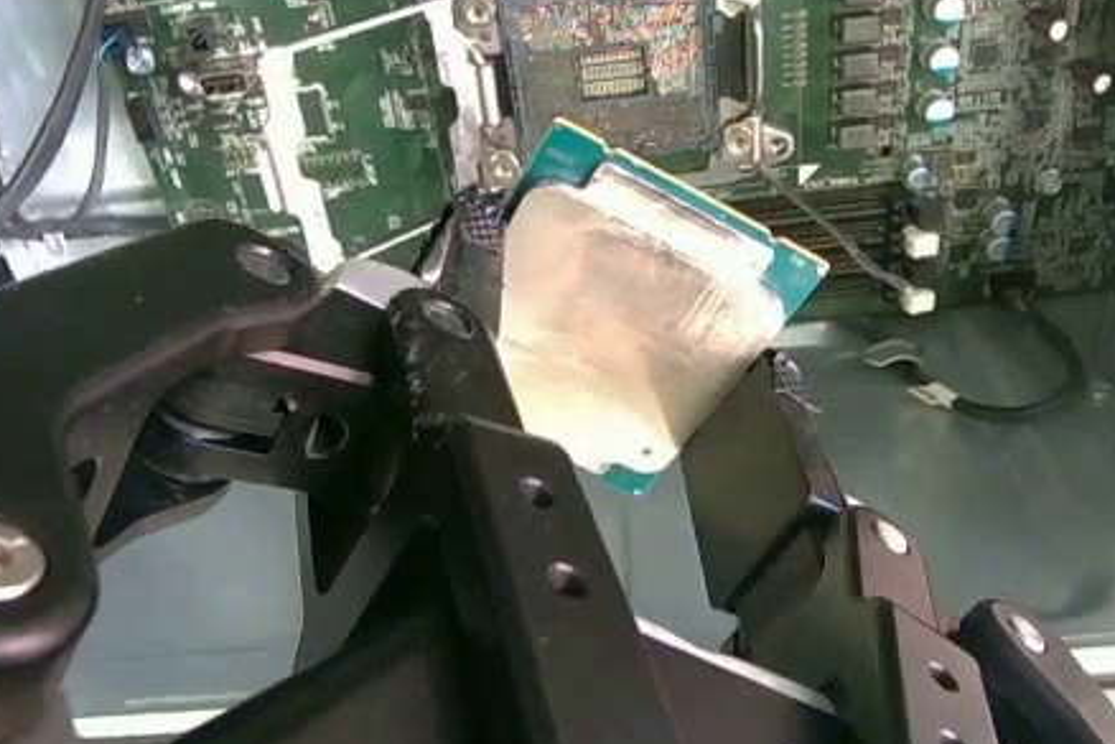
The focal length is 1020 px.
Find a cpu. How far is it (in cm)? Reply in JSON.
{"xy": [630, 304], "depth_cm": 14.4}
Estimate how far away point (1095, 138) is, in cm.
29.6
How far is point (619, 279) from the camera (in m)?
0.142
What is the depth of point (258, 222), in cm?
32.0
